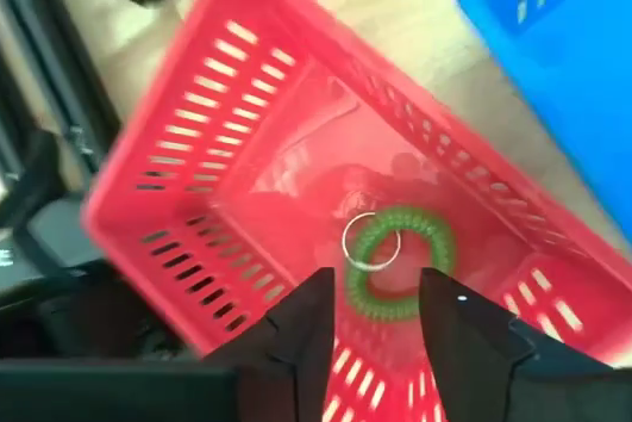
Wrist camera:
Q1. Moving sideways at a steady speed, the blue basket at pixel x=607, y=60 would exit the picture quickest by heading which way, left or right? Answer in JSON.
A1. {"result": "right"}

Q2. To reach the blue basket at pixel x=607, y=60 from the image centre, should the gripper move towards or away from the image's right edge? Answer in JSON.
A2. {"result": "towards"}

